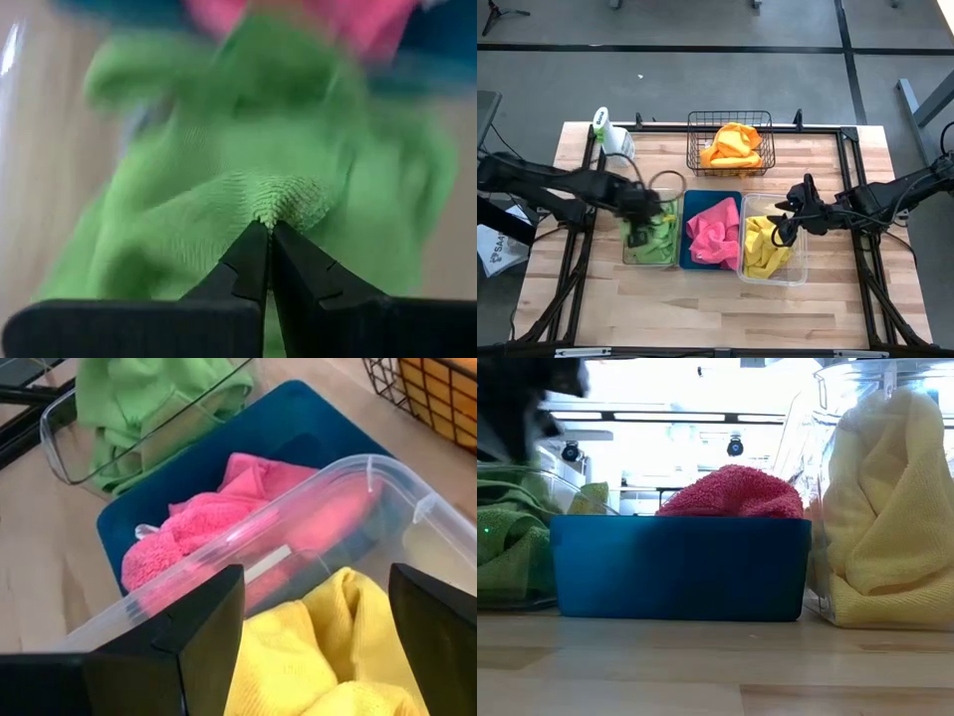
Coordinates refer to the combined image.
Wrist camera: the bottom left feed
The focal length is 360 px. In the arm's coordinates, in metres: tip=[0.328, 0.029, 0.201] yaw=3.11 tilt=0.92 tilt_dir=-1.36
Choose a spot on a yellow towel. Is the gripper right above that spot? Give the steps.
Yellow towel: pixel (314, 649)
Where the gripper would land: (373, 659)
Error right in the image ≈ -0.035 m
Error up in the image ≈ 0.003 m
Image right, in the arm's axes = (cos(yaw), sin(yaw)) = (cos(3.11), sin(3.11)) = (-1.000, 0.032)
Image up, in the arm's axes = (-sin(yaw), cos(yaw)) = (-0.032, -1.000)
Move = error right · image right + error up · image up = -0.035 · (-1.000, 0.032) + 0.003 · (-0.032, -1.000) = (0.035, -0.004) m
Target = tip + move = (0.328, 0.029) + (0.035, -0.004) = (0.363, 0.025) m
Distance to move = √(0.035² + (-0.004)²) = 0.035 m
Lined up (within 0.02 m)? 0.035 ≥ 0.02, so no
